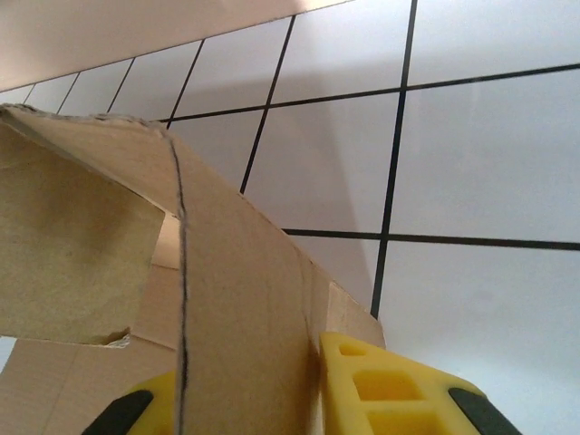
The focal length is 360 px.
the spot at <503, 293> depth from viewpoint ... 0.16 metres
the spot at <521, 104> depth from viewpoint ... 0.19 metres
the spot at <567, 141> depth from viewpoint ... 0.17 metres
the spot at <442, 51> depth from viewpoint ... 0.22 metres
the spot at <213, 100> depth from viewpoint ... 0.30 metres
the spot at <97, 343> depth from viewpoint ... 0.12 metres
